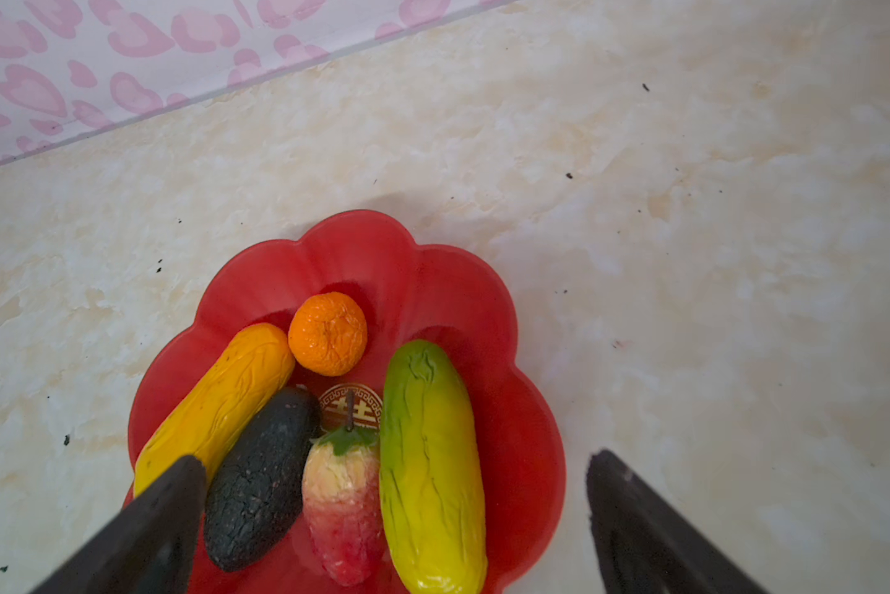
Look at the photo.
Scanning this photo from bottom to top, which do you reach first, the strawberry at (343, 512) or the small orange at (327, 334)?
The strawberry.
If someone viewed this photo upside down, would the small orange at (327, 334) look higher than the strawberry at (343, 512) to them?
No.
